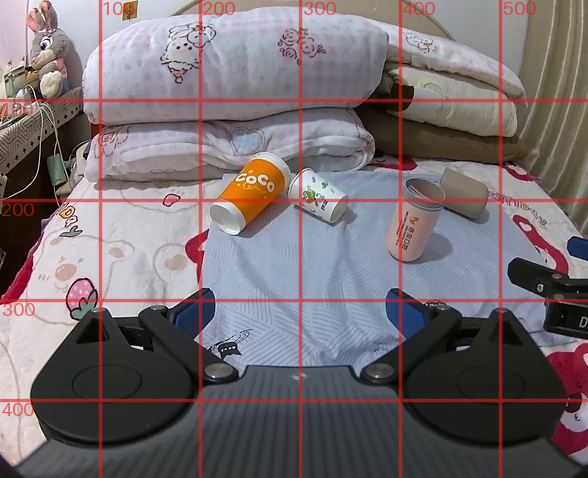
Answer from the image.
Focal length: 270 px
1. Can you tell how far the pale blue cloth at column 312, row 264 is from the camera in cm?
approximately 37.3 cm
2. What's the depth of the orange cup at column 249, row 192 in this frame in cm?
approximately 40.3 cm
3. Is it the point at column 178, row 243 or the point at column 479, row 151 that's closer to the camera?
the point at column 178, row 243
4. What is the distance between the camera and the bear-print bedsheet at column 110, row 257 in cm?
approximately 35.9 cm
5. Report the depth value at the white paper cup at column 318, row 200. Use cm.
approximately 41.3 cm
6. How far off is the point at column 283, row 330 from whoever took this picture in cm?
approximately 29.1 cm
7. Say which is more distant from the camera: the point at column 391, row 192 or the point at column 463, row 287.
the point at column 391, row 192
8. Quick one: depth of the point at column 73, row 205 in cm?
approximately 43.9 cm
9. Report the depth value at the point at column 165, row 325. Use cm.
approximately 8.0 cm
